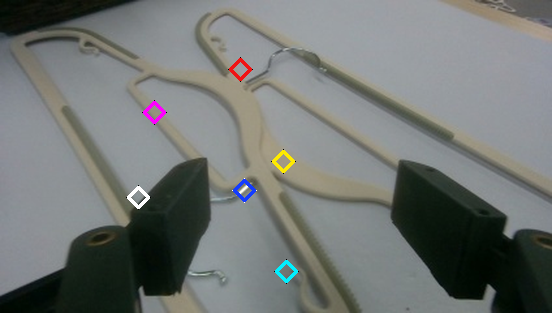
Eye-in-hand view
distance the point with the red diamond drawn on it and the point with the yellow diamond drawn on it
They're about 11.3 cm apart.
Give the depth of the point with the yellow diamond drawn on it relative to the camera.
Roughly 19.5 cm.
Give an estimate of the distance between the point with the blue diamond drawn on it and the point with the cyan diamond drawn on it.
approx 5.7 cm
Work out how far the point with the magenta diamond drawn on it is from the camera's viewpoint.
Estimated at 22.5 cm.
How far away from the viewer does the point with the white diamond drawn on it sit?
Depth: 17.9 cm.
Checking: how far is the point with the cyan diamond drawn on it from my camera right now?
Somewhere near 15.1 cm.
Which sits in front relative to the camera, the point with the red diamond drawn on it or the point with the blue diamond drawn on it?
Looks like the point with the blue diamond drawn on it.
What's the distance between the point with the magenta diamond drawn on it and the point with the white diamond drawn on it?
I'd say 7.7 cm.
